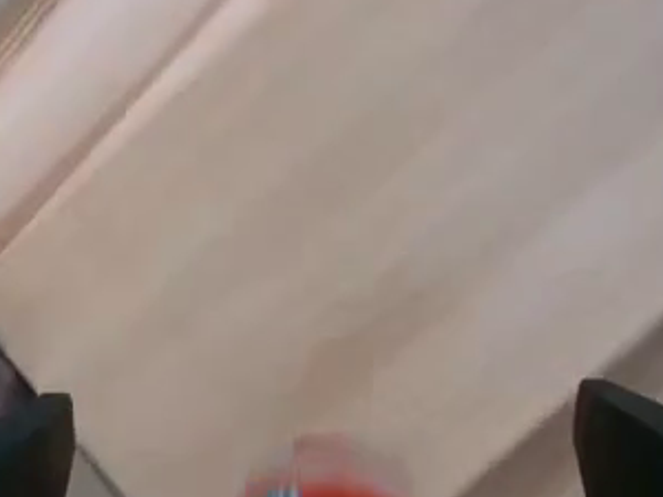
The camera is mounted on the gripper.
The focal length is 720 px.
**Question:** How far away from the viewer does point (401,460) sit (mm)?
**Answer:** About 282 mm.

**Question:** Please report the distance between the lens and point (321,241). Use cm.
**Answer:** I'd say 29 cm.

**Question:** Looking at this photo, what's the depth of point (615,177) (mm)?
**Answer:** Around 295 mm.

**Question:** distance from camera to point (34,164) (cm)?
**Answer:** Roughly 34 cm from the viewpoint.

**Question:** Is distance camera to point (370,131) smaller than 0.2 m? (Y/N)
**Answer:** N

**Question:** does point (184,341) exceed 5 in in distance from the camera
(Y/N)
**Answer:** Y

